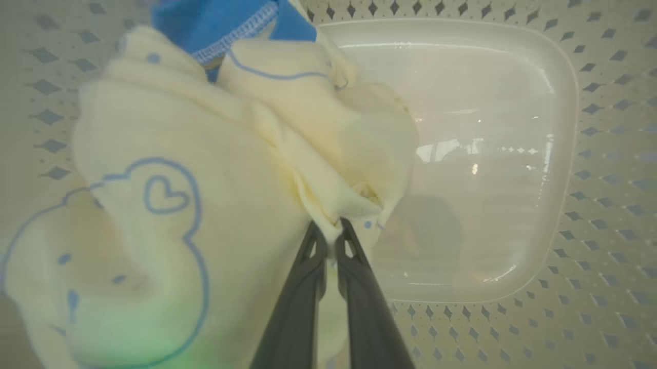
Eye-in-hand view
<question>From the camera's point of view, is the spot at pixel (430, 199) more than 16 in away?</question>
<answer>No.</answer>
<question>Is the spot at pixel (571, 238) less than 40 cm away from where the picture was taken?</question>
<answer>Yes.</answer>
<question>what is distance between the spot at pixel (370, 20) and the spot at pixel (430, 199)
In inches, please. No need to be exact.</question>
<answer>About 5 in.</answer>
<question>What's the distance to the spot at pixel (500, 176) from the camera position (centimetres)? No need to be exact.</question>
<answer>About 18 cm.</answer>
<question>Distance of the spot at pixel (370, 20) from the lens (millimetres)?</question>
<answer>About 159 mm.</answer>
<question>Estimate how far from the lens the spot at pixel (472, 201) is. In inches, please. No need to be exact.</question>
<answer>About 7 in.</answer>
